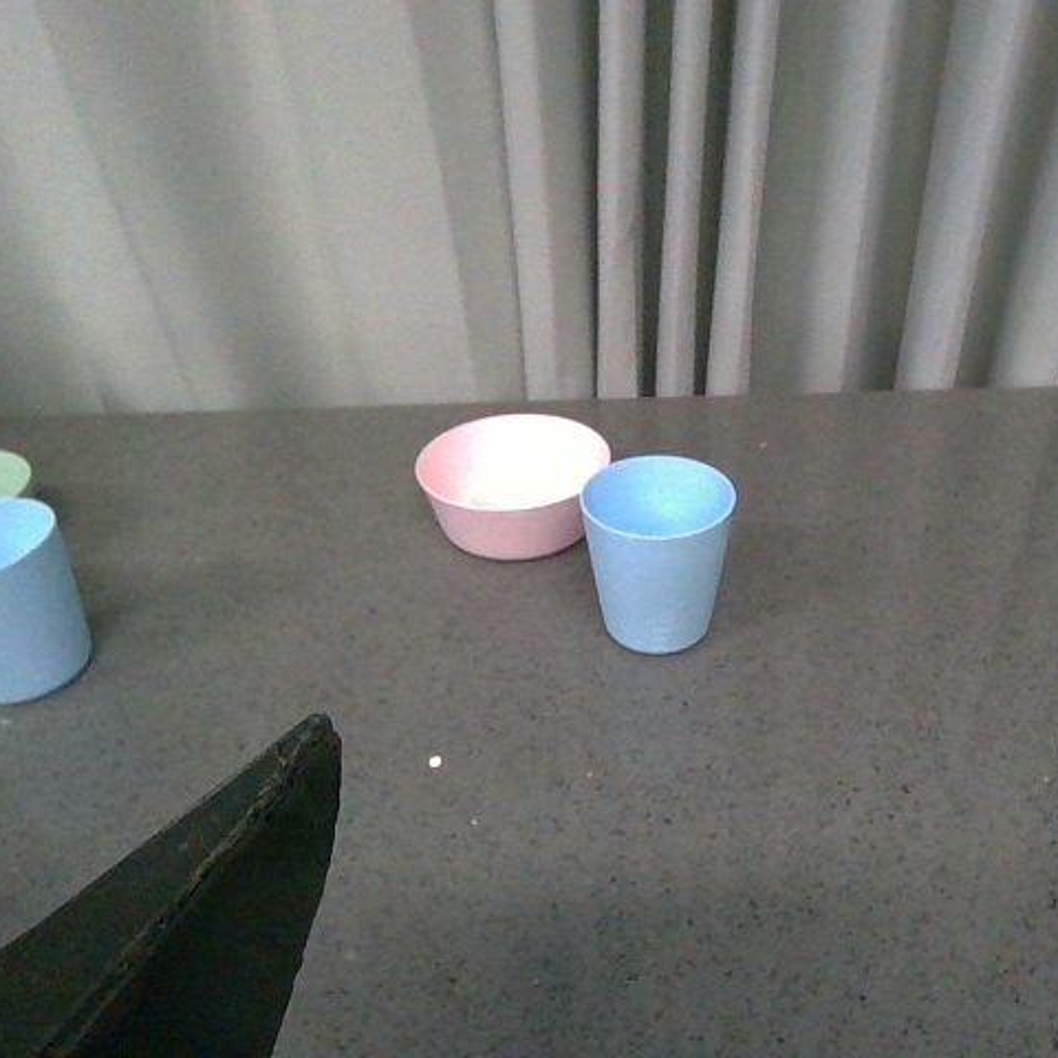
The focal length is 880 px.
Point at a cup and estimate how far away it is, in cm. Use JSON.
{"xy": [657, 512], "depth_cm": 46.9}
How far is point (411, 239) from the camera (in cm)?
64.2
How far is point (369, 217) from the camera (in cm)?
63.4
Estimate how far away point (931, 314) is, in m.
0.693
